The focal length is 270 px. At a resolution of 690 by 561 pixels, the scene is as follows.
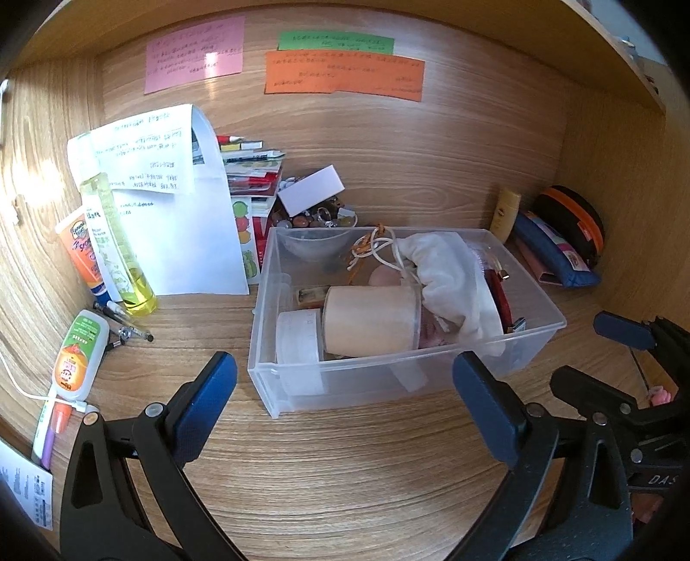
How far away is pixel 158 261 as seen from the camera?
0.820 ft

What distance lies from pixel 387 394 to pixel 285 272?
0.565 ft

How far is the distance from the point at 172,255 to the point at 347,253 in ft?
0.651

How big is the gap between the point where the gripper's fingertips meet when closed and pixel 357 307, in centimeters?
5.3

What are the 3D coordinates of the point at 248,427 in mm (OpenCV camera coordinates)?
(-76, 116, 175)

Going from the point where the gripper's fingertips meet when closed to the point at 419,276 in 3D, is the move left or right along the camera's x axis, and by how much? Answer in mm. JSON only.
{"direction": "right", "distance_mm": 50}

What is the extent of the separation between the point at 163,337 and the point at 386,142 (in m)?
0.371

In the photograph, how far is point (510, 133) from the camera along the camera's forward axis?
32.6 centimetres

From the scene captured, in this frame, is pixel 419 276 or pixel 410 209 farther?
pixel 410 209

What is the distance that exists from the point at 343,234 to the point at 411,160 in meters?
0.180

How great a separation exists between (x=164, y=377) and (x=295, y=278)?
7.10 inches

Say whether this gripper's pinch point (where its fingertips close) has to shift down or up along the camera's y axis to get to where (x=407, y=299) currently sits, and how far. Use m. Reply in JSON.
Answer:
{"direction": "up", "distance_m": 0.022}

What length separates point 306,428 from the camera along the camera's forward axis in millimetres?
180

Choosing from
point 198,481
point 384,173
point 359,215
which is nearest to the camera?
point 198,481

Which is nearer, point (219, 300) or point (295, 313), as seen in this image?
point (295, 313)

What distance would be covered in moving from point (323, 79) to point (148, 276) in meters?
0.327

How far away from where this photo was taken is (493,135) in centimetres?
32.9

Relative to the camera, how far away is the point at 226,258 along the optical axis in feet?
0.859

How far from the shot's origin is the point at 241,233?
0.877 ft

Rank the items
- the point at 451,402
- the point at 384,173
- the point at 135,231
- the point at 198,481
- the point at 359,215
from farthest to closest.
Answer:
the point at 359,215
the point at 384,173
the point at 135,231
the point at 451,402
the point at 198,481

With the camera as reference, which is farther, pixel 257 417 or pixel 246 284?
pixel 246 284

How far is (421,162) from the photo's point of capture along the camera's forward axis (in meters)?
0.355

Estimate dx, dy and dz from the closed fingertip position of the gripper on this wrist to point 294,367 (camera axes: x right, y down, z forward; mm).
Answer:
(-28, 14, 11)

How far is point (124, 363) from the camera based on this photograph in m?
0.198

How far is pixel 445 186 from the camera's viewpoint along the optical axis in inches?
15.09

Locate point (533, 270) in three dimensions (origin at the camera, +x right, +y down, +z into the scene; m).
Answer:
(0.306, -0.015, 0.351)

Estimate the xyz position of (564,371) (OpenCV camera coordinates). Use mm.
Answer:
(110, 46, 92)
